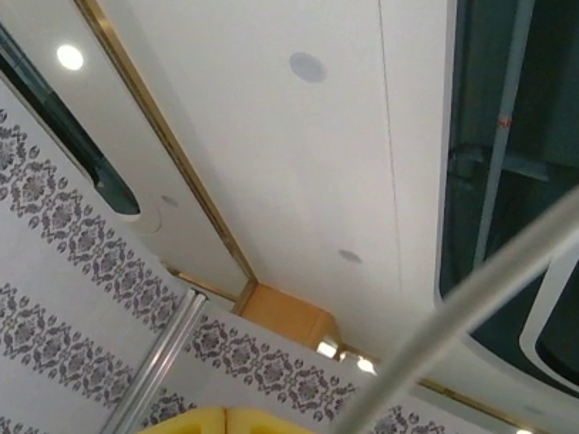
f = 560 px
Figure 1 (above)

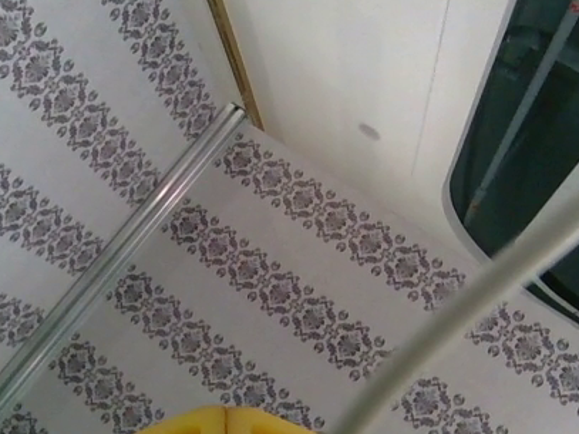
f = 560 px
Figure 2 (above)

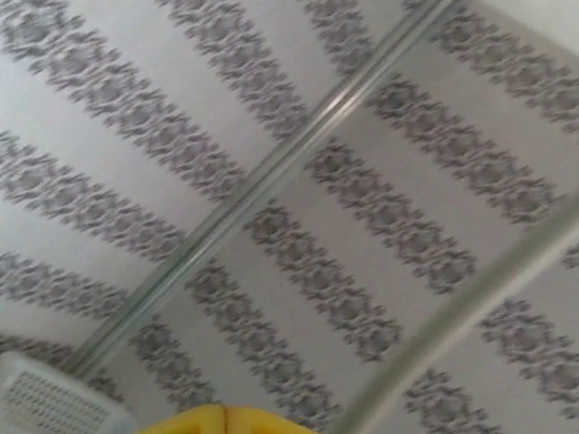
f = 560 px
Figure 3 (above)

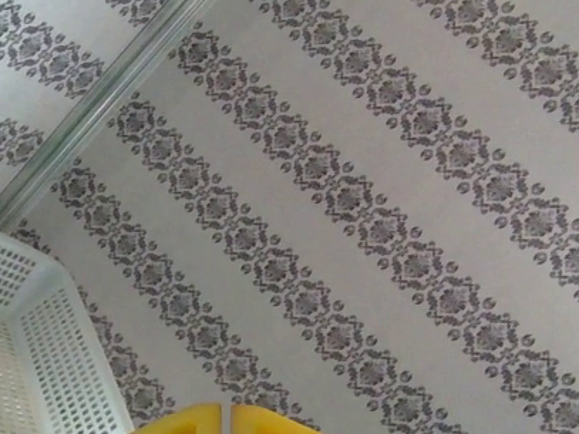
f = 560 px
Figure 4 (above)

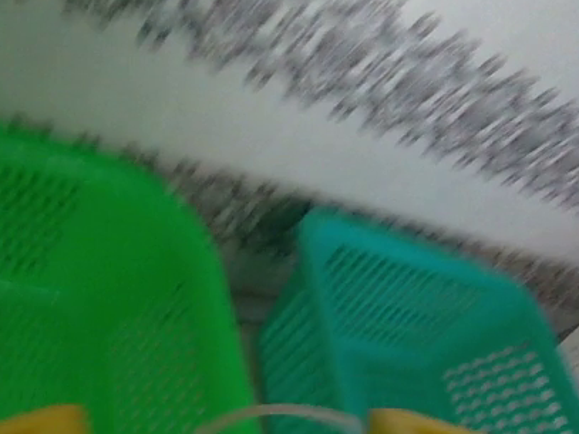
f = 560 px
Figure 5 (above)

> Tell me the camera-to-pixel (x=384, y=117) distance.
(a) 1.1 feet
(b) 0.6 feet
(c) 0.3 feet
(a) 1.1 feet
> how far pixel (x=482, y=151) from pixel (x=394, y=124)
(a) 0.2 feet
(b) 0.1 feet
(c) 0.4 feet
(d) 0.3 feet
(d) 0.3 feet
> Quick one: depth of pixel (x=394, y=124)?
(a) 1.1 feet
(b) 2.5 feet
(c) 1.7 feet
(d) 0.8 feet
(a) 1.1 feet
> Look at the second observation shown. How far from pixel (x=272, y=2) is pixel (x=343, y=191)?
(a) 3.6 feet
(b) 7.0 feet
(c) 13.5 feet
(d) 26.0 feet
(b) 7.0 feet
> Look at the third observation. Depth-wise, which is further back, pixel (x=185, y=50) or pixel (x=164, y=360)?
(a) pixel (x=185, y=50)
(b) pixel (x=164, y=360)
(b) pixel (x=164, y=360)
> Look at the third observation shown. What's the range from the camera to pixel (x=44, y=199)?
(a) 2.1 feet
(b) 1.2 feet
(a) 2.1 feet
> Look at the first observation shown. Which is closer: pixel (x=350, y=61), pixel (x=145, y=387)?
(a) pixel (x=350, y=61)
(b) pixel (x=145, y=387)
(b) pixel (x=145, y=387)
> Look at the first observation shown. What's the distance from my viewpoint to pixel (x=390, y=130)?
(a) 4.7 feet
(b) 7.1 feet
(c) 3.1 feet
(b) 7.1 feet
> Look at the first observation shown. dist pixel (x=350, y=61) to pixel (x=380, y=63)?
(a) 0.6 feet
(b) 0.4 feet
(b) 0.4 feet
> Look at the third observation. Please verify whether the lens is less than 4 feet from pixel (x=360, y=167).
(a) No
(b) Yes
(b) Yes
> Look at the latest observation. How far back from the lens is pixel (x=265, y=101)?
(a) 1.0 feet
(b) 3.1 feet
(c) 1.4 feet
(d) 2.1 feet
(a) 1.0 feet
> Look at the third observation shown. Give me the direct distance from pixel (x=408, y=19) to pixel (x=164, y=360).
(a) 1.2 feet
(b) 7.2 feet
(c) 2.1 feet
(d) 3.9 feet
(c) 2.1 feet
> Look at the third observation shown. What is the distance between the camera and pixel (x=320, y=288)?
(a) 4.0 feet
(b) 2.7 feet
(b) 2.7 feet
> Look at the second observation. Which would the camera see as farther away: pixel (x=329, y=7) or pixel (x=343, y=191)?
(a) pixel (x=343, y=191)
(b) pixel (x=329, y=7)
(b) pixel (x=329, y=7)
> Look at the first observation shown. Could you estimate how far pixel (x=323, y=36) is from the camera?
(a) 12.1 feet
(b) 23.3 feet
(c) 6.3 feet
(c) 6.3 feet
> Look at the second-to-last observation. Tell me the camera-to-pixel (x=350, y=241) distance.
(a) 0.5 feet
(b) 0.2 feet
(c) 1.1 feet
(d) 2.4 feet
(d) 2.4 feet
